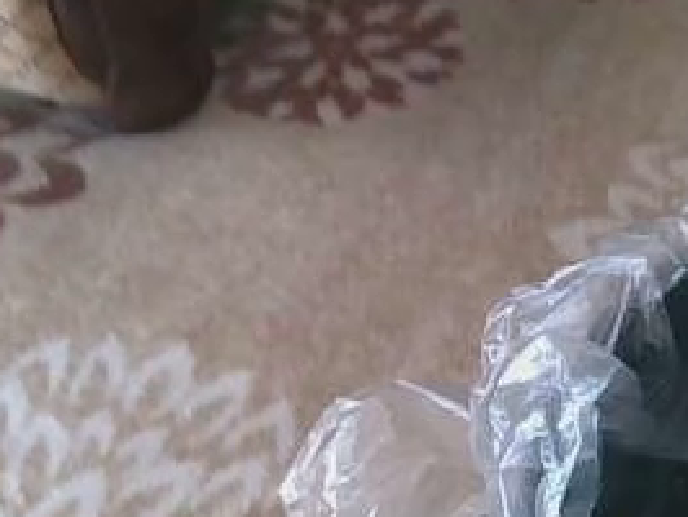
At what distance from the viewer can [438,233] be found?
0.67m

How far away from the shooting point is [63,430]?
60.6 cm

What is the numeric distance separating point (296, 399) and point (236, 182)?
206mm

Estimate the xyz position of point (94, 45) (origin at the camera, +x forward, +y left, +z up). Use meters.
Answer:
(0.713, 0.165, 0.142)

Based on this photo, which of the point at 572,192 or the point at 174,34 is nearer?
the point at 572,192

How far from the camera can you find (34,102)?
33.40 inches

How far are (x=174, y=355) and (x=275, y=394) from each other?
0.243ft

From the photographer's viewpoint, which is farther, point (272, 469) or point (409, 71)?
point (409, 71)

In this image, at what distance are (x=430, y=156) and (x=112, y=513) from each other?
1.080ft

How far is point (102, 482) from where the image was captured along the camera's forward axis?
0.58 m

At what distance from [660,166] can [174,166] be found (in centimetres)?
34.8

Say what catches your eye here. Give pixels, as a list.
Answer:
- clear liner bag (539, 389)

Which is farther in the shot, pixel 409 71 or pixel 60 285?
pixel 409 71

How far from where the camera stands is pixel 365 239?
26.81 inches

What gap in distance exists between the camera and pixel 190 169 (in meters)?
0.76

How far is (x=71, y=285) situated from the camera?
693mm

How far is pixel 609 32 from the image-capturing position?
2.644ft

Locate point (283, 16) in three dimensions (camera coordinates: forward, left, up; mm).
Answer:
(891, 50, 205)
